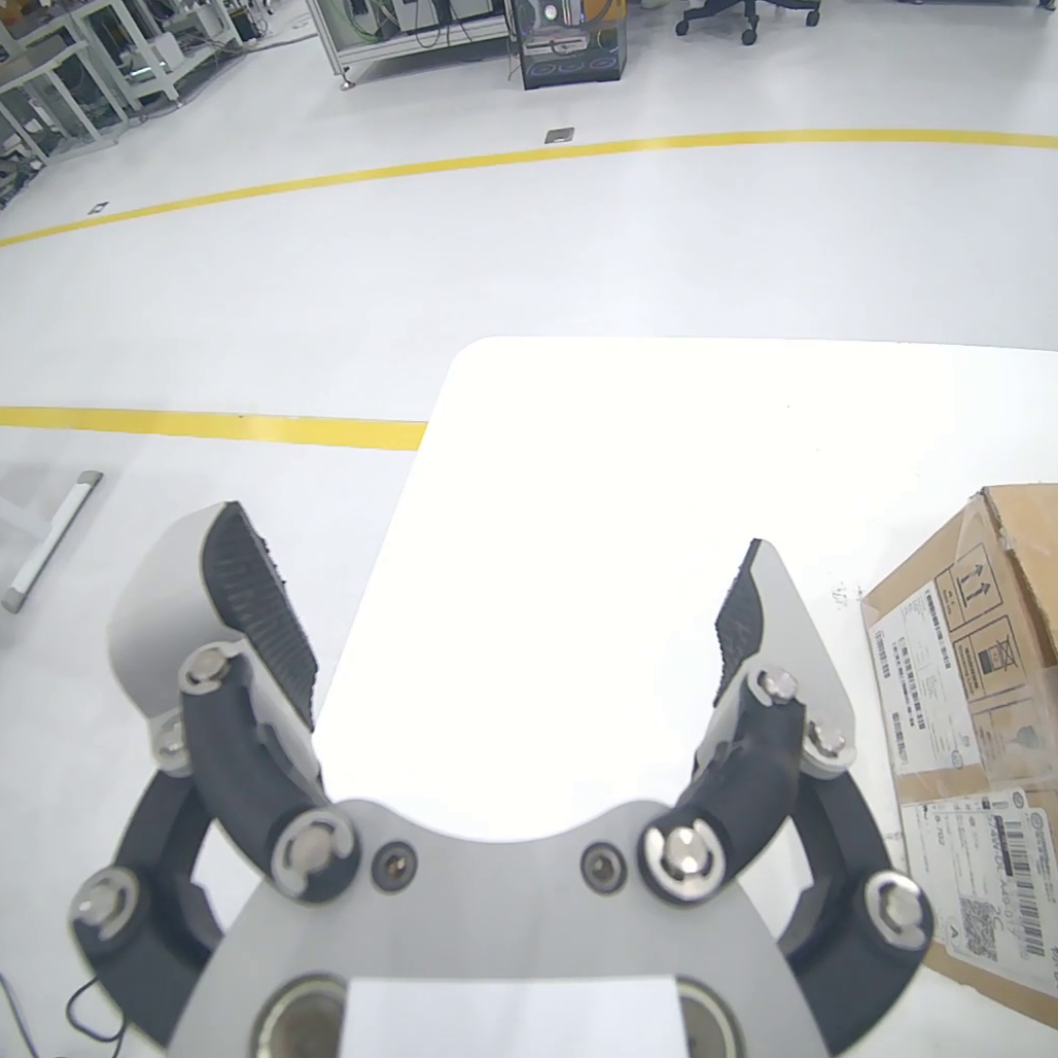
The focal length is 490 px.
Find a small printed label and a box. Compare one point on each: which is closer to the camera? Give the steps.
Small printed label: pixel (930, 732), depth ≈ 27.8 cm
Box: pixel (1027, 638), depth ≈ 20.6 cm
Comparison: 20.6 < 27.8
Answer: box
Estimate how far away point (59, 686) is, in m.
1.21
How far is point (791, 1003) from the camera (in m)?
0.05
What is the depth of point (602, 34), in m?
2.16
